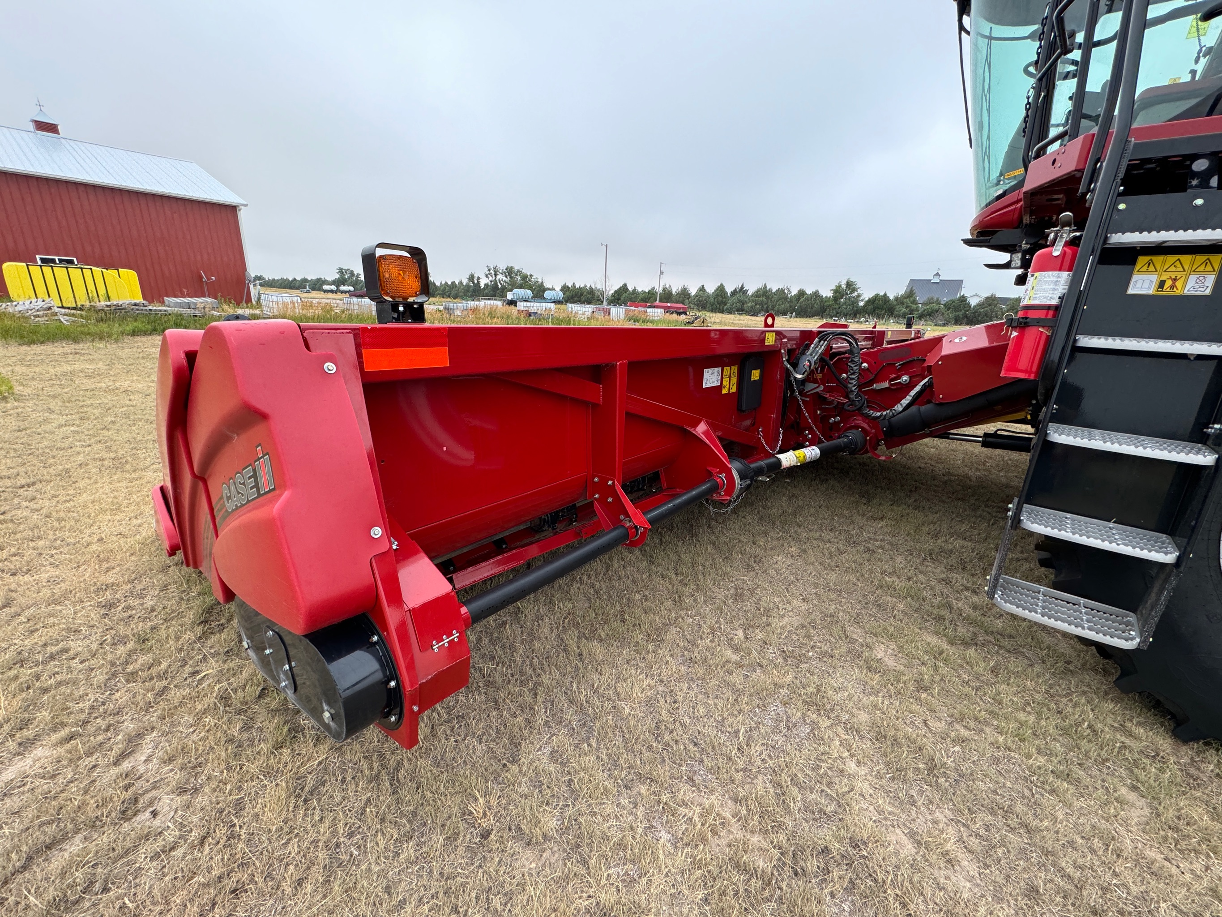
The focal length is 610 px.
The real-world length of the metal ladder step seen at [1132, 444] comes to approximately 0.5 meters.
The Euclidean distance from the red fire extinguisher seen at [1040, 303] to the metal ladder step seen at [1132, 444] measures 0.5 meters.
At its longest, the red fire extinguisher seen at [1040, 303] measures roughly 0.5 meters.
